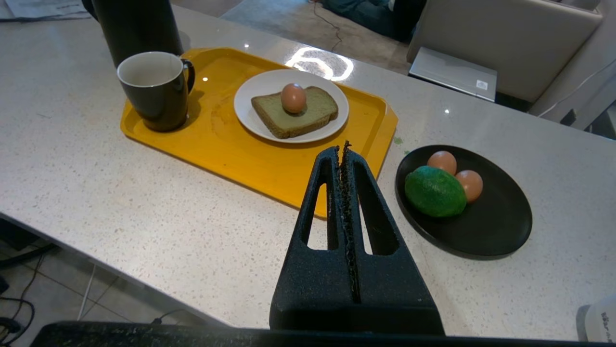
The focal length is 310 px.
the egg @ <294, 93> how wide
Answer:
Around 4.2 centimetres
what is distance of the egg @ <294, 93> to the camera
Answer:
Around 51.0 centimetres
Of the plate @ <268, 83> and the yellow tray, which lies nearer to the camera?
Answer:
The yellow tray
